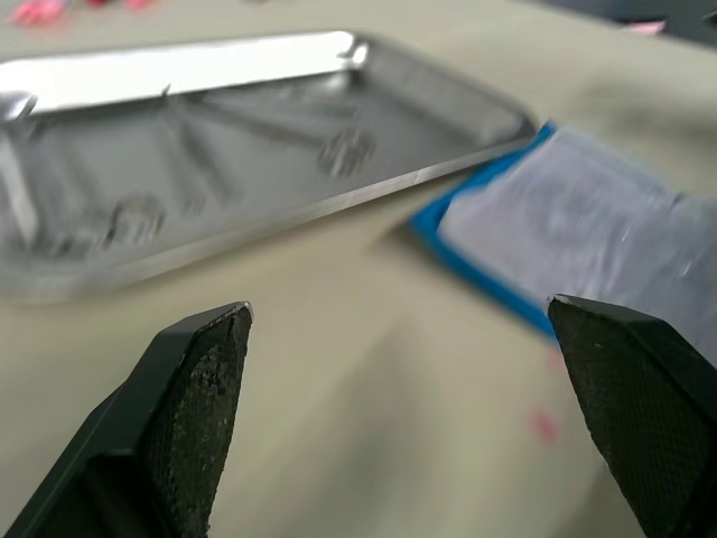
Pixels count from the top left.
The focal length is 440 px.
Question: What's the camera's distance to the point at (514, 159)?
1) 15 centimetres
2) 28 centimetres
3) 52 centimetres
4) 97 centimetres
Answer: 2

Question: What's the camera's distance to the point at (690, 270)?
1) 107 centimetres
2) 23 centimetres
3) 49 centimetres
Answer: 2

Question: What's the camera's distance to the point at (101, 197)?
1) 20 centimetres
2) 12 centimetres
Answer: 1

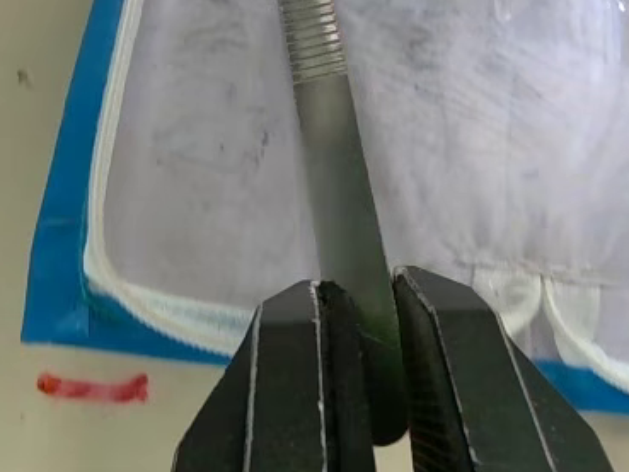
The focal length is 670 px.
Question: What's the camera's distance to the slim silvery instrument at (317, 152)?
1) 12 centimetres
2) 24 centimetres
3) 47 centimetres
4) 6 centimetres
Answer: 1

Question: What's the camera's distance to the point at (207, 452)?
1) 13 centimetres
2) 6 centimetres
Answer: 2

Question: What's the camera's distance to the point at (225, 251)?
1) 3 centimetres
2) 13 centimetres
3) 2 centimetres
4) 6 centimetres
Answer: 2

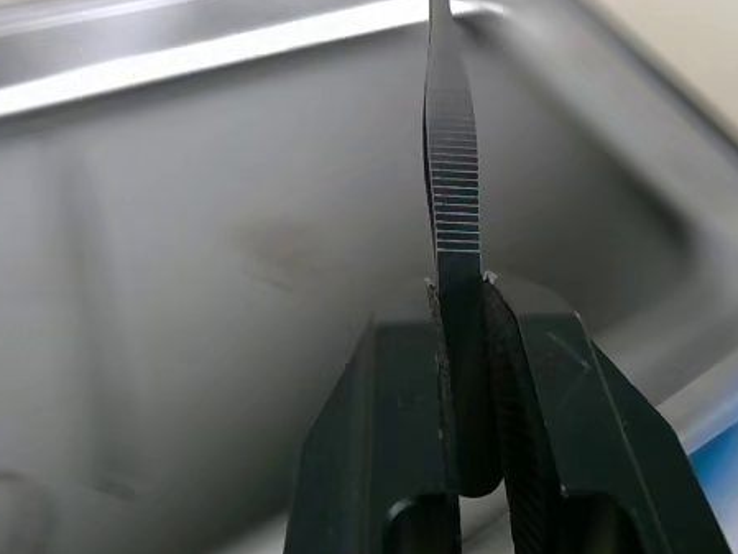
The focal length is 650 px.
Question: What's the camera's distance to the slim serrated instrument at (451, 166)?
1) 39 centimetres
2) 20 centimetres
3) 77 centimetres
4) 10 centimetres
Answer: 4

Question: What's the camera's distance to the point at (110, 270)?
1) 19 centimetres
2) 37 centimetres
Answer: 1

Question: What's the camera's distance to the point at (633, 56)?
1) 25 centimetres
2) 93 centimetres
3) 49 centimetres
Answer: 1

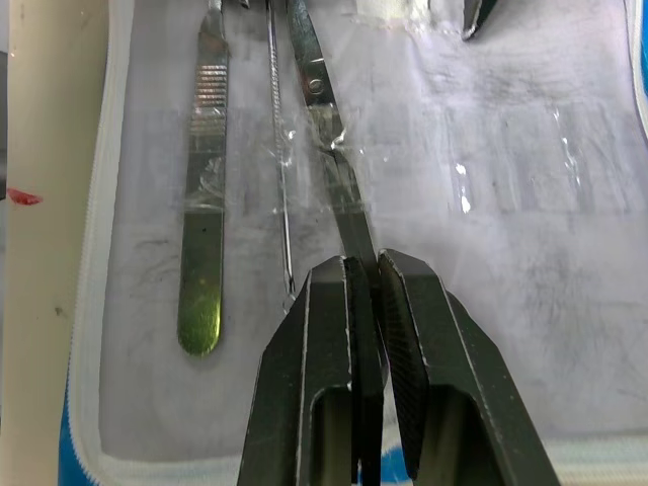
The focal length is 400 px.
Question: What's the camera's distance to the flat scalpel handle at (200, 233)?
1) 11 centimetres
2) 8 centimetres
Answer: 1

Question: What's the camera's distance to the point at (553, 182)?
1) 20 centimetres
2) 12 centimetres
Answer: 2

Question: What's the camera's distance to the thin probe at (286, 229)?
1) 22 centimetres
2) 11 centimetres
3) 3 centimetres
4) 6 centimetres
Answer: 2

